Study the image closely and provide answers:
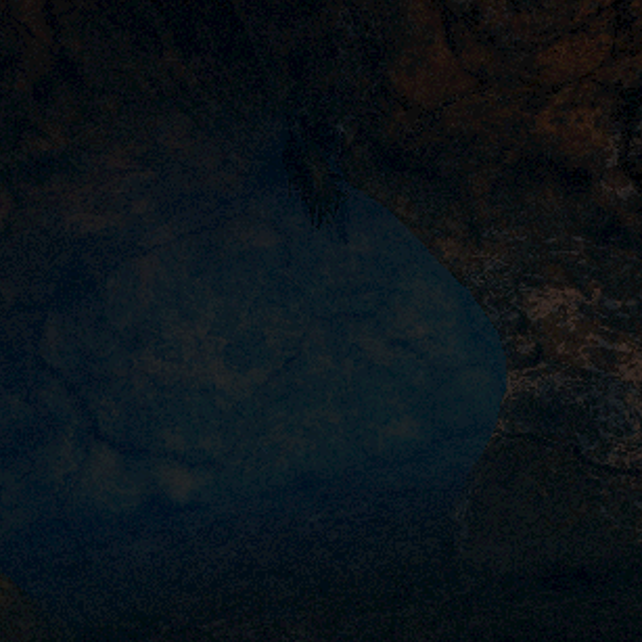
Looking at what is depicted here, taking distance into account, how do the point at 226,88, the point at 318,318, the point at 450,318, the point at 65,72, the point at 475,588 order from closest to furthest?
the point at 475,588 < the point at 65,72 < the point at 226,88 < the point at 318,318 < the point at 450,318

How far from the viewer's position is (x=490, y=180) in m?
5.64

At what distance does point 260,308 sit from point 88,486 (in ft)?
12.7

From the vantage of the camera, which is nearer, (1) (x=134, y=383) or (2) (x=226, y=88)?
(2) (x=226, y=88)

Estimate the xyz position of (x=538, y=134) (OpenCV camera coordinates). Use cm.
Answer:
(142, -126, 457)

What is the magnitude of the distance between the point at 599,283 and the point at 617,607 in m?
2.20

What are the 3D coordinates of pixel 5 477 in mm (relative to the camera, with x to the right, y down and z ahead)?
(-4695, 2306, 9661)

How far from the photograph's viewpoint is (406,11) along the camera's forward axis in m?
4.42

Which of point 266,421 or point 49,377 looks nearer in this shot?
point 49,377

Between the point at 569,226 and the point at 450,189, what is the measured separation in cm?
111

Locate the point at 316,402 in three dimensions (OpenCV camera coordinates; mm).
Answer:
(-127, 1255, 10961)

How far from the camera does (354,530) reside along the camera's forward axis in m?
7.23

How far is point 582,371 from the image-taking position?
5.75 m

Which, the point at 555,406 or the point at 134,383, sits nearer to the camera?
the point at 555,406

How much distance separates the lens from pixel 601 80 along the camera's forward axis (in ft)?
13.3

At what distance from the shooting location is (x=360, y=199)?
11603 millimetres

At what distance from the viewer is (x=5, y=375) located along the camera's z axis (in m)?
9.70

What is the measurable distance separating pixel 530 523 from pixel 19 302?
695cm

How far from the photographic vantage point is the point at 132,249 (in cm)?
983

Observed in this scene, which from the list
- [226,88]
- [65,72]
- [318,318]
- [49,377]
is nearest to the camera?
[65,72]

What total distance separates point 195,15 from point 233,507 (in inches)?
261

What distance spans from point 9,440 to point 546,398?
7638 mm

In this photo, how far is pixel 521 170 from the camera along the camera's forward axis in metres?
5.31
